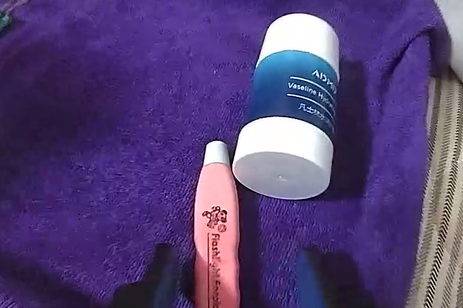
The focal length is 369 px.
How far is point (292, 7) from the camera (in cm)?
18.9
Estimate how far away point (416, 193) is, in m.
0.115
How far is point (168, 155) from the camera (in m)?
0.155
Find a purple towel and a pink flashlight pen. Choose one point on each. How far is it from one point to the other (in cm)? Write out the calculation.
Purple towel: at (87, 114), depth ≈ 16.6 cm
Pink flashlight pen: at (217, 260), depth ≈ 12.3 cm
Gap across the image ≈ 8.7 cm
Depth gap = 16.6 - 12.3 = 4.3 cm
Total distance = √(gap across the image² + depth gap²) = √(8.7² + 4.3²) = 9.7 cm
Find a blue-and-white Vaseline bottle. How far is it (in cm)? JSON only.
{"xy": [291, 108], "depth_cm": 12.6}
